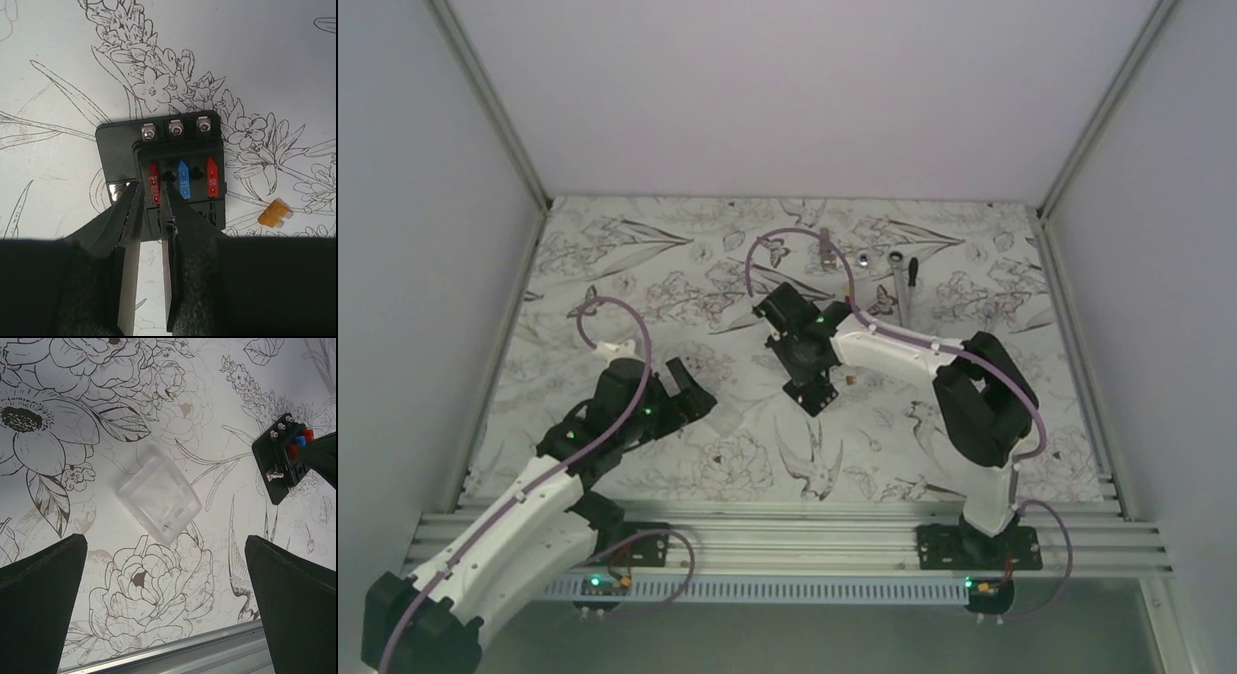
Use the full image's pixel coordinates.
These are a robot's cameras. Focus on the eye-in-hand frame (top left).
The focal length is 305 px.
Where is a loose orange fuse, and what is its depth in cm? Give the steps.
Position in the image: (274, 213)
Edge pixels: (266, 225), (286, 203)
Size in the image = √((286 − 266)² + (225 − 203)²) = 30 px
Actual size ≈ 2.0 cm
Depth = focal length × actual size / size in the image = 305 × 2.0 / 30 = 20.3 cm
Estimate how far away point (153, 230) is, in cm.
18.9
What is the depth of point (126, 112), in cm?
16.9
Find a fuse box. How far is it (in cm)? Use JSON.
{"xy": [173, 158], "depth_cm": 16.3}
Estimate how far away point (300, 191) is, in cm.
19.9
